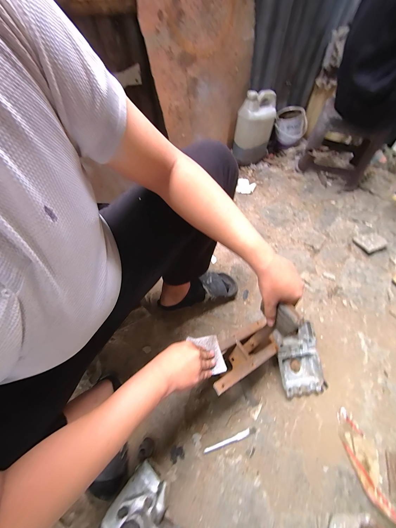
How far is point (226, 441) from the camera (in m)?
0.594
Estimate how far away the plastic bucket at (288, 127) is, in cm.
115.8
